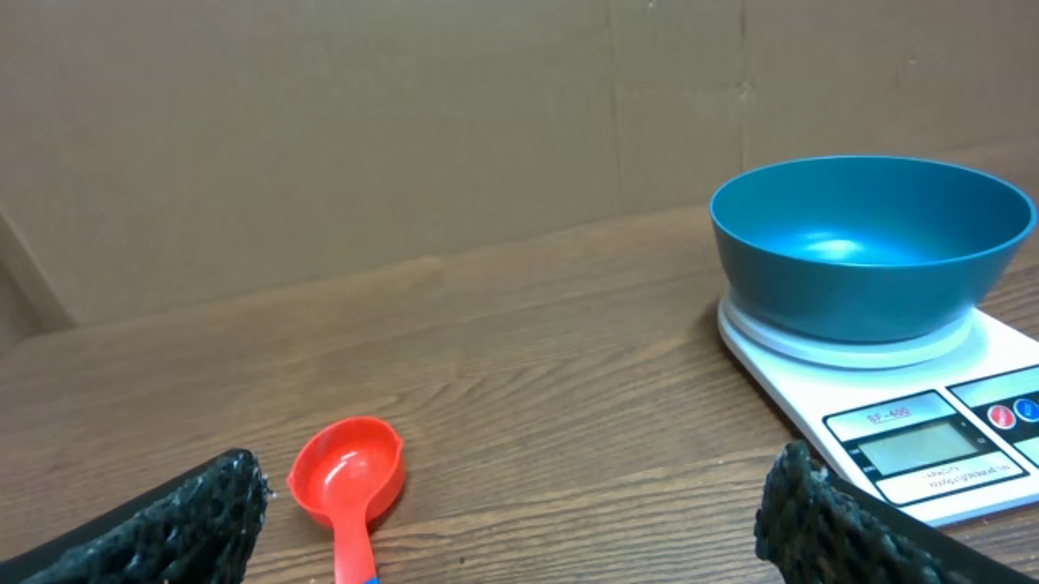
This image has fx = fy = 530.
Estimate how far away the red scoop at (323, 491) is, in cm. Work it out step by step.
Real span: about 6.0 cm
Edges: (288, 481), (388, 509)
Span in pixels = sqrt((388 - 288)^2 + (509 - 481)^2) = 104 px
Depth = focal length * real span / span in pixels = 530 * 6.0 / 104 = 30.6 cm
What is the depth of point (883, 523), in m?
0.069
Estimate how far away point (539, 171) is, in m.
0.589
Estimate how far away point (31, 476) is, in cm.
38.7
